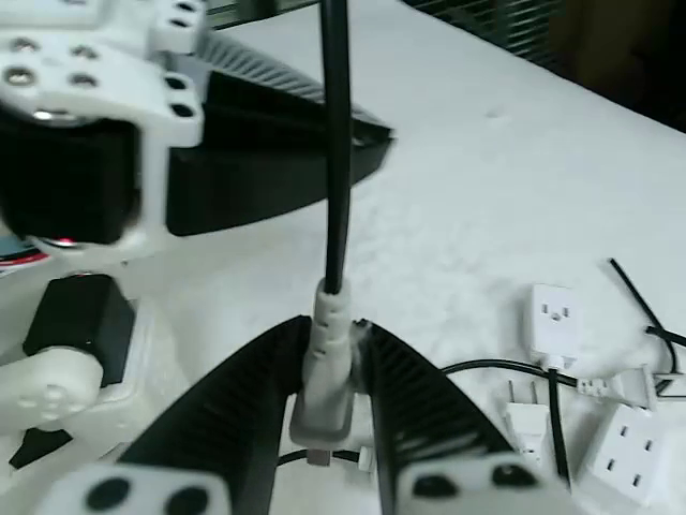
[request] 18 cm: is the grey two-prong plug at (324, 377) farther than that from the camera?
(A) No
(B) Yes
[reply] A
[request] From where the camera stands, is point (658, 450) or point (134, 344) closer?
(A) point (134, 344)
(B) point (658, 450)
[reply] A
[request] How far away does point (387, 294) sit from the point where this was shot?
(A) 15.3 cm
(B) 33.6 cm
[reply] B
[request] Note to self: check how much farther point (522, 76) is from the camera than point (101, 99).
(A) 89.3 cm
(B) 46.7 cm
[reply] B
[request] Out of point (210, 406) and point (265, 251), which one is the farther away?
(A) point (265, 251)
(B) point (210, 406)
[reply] A
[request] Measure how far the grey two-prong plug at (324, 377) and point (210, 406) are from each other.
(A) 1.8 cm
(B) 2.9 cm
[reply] B
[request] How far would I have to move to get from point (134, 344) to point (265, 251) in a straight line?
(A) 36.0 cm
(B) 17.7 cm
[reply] B
